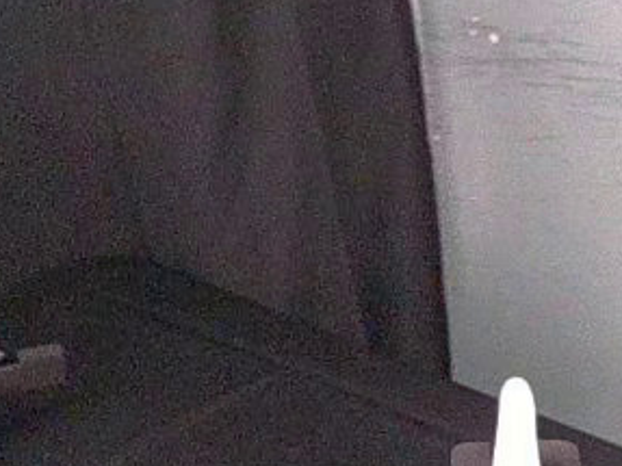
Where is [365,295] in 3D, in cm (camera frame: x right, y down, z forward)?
(6.3, 7.0, 97.5)

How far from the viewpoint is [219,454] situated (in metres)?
0.55

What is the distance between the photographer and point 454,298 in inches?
39.17

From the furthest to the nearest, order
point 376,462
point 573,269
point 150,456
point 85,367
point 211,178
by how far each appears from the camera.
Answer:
point 211,178 → point 573,269 → point 85,367 → point 150,456 → point 376,462

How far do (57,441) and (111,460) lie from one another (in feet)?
0.17

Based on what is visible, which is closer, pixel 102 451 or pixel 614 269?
pixel 102 451

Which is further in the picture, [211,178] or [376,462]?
[211,178]

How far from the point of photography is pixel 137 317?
29.82 inches

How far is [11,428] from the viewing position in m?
0.62

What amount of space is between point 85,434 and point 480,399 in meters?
0.26

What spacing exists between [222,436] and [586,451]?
0.23 meters

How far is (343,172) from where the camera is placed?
36.64 inches

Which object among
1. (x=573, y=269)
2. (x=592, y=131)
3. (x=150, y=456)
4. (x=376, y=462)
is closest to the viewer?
(x=376, y=462)

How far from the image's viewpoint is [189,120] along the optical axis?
0.89 meters

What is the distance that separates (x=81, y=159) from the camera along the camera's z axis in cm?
86.5

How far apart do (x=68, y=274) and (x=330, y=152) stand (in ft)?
0.93

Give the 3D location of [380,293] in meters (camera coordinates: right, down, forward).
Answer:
(0.080, 0.067, 0.968)

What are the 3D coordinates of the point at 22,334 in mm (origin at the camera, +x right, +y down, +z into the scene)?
(-232, 81, 760)

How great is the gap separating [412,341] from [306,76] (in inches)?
12.72

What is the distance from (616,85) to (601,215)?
0.436ft

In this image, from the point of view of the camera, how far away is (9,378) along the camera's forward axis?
16.81 inches

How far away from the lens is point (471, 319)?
3.235 feet

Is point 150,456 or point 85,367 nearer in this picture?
point 150,456
